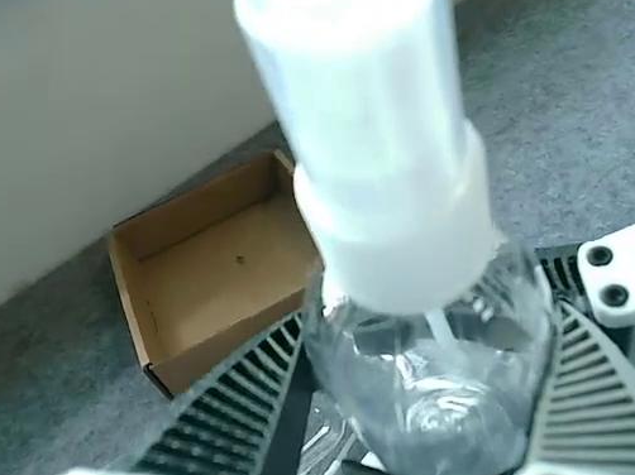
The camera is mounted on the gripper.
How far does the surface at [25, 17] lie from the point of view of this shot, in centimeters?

42.4

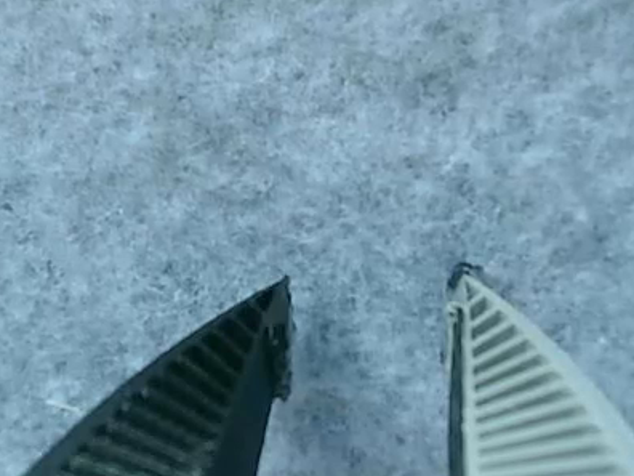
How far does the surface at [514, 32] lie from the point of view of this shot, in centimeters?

12.0

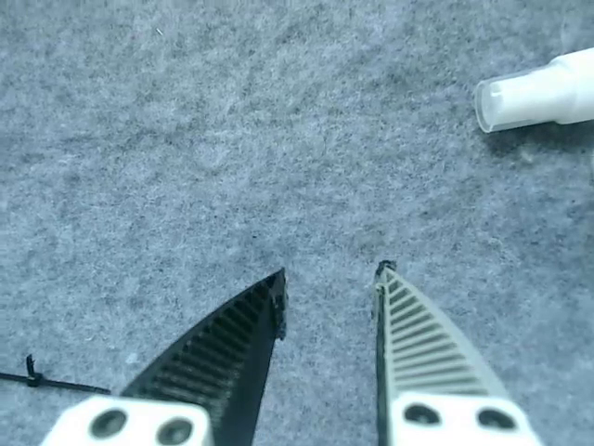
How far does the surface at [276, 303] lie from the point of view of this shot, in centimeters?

12.2

